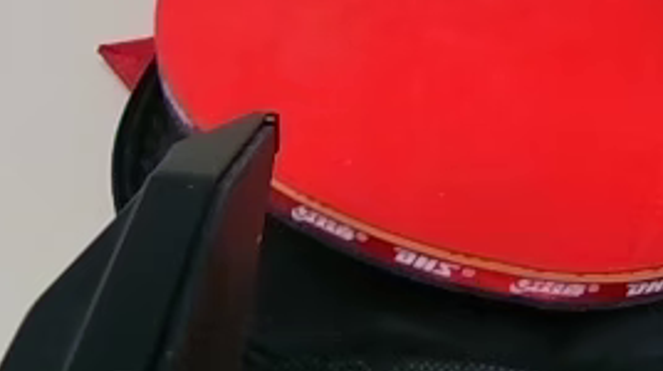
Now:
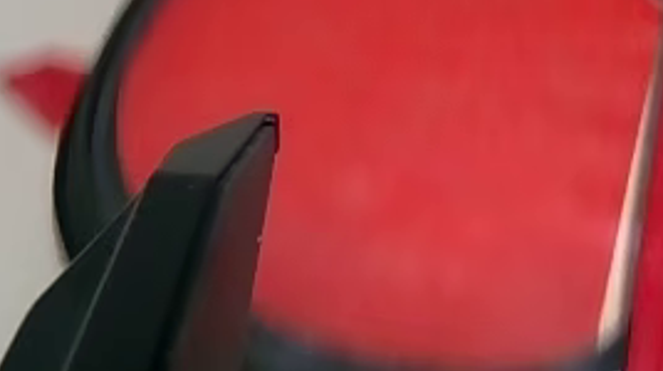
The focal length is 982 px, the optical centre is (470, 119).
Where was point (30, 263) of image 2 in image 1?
hidden
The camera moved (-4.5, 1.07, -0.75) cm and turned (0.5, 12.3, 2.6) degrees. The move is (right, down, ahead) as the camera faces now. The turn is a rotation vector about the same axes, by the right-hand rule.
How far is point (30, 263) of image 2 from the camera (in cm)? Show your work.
In image 1: hidden, so can't triangulate
Depth by eye ≈ 23.7 cm
